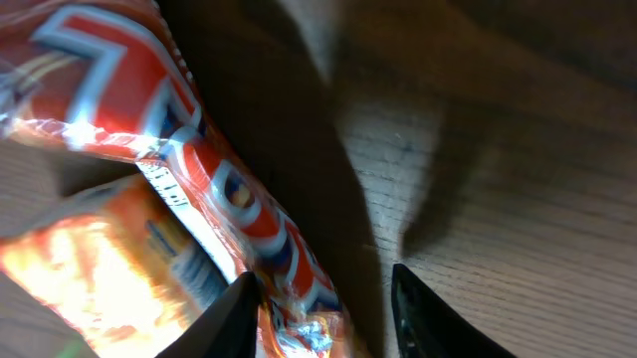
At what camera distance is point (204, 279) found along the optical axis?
10.1 centimetres

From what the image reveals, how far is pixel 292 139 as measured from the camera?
0.089 metres

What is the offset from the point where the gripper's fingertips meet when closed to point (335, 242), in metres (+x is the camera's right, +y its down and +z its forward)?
(0.007, -0.014, 0.009)

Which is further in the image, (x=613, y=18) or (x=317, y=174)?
(x=317, y=174)

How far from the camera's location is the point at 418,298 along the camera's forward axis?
0.237 feet

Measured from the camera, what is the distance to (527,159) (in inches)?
3.02

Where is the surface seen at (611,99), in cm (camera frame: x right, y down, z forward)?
(6.2, -1.6, 6.7)

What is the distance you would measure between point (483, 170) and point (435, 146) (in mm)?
13

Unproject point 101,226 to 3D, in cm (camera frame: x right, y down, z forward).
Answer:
(-6.0, 1.4, 9.0)

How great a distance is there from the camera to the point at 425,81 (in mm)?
74

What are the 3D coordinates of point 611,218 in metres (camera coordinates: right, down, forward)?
(0.074, 0.010, 0.080)

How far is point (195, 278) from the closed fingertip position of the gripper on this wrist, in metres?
0.037

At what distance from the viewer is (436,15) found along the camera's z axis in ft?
0.219

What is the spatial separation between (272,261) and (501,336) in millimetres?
86

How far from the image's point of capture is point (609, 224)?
8.1 centimetres

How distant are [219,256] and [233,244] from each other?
0.050 ft

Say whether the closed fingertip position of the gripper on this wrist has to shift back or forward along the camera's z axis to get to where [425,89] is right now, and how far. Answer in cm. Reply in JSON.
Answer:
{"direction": "back", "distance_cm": 2.0}

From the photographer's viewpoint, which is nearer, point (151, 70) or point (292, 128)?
point (151, 70)

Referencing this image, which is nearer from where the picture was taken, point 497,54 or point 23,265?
point 497,54

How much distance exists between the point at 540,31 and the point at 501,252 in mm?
59

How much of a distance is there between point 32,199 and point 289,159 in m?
0.110

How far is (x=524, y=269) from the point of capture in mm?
94

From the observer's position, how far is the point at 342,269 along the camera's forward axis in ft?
0.360

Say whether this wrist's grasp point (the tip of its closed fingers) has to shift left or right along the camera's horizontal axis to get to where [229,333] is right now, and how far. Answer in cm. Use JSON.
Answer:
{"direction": "left", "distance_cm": 1.8}

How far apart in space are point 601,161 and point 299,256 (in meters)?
0.076
